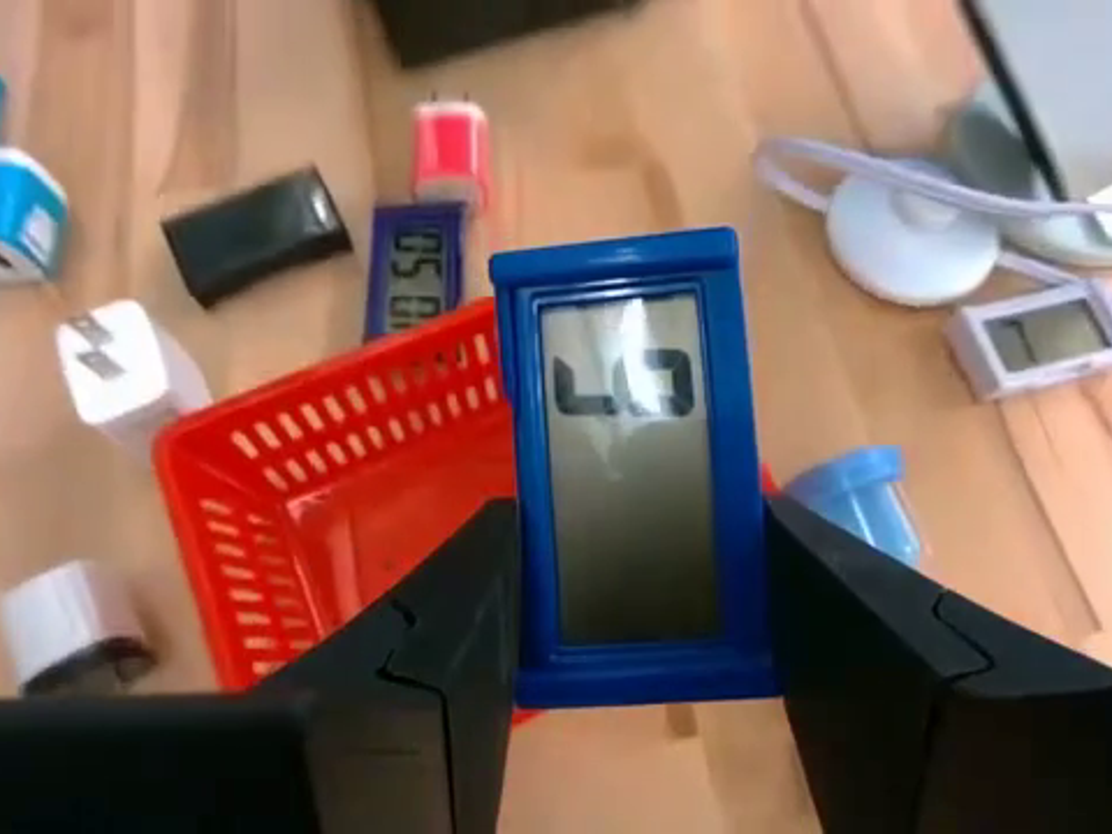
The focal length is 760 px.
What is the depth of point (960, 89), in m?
0.35
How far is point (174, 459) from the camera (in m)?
0.21
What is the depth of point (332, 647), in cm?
6.5
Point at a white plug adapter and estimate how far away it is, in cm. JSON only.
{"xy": [135, 383], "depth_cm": 22.7}
